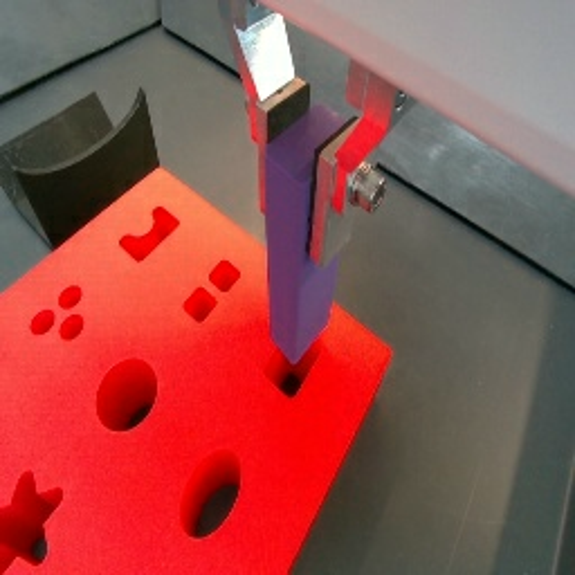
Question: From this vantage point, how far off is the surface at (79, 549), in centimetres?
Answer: 16.9 centimeters

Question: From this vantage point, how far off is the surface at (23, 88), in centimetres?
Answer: 44.8 centimeters

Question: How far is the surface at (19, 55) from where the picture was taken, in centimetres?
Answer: 43.8 centimeters

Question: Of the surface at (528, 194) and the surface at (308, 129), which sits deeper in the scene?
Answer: the surface at (528, 194)

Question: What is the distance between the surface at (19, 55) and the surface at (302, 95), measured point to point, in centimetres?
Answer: 48.3 centimeters

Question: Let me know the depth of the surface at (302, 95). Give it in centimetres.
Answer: 13.3 centimeters

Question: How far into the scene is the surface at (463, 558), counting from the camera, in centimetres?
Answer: 21.8 centimeters

